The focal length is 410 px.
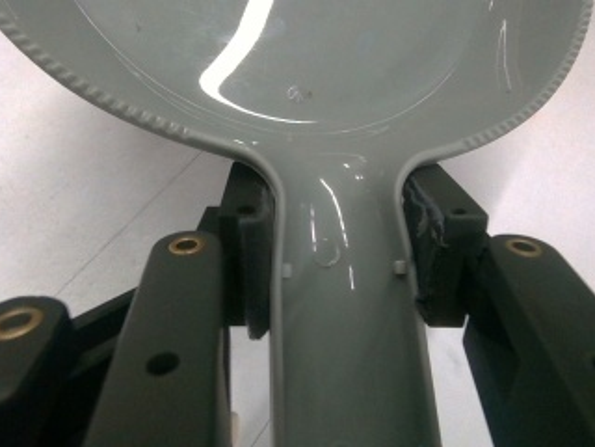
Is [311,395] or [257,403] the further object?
[257,403]

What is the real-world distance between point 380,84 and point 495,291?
7.4 cm

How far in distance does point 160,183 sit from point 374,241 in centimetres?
11.8

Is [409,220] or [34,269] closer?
[409,220]

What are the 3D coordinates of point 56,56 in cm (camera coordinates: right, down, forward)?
(-5.1, -3.6, 8.7)

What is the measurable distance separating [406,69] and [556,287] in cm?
8.2

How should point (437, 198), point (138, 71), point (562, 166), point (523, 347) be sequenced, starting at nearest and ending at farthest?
1. point (523, 347)
2. point (437, 198)
3. point (138, 71)
4. point (562, 166)

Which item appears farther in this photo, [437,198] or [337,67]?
[337,67]

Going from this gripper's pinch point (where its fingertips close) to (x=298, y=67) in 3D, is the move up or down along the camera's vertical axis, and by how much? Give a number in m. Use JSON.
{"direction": "up", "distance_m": 0.041}

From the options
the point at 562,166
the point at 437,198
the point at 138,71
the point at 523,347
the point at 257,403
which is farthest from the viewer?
the point at 562,166

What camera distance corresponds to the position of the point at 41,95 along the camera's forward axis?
0.609 feet

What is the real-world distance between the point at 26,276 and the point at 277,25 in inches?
5.13

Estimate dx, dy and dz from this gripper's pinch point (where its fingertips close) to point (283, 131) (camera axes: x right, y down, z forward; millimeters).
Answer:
(-11, -21, 4)

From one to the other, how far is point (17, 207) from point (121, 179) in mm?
41

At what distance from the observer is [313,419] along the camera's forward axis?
0.077 m

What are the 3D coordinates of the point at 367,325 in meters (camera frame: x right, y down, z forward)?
(0.015, 0.021, 0.083)

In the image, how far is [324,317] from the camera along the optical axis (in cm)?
8.4

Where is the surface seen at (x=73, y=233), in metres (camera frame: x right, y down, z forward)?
(-0.090, 0.004, 0.164)

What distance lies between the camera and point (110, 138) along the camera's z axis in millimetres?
181

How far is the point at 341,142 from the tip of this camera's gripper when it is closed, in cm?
1.8

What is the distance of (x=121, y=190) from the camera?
0.173 metres

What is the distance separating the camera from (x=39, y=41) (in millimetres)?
86

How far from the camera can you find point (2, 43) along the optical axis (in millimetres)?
194

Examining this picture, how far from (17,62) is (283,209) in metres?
0.179

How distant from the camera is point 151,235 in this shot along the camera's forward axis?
167 mm

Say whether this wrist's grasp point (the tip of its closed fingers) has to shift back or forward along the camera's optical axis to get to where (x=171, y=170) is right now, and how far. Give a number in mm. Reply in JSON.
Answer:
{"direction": "forward", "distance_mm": 72}

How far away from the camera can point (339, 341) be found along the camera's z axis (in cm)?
8.2
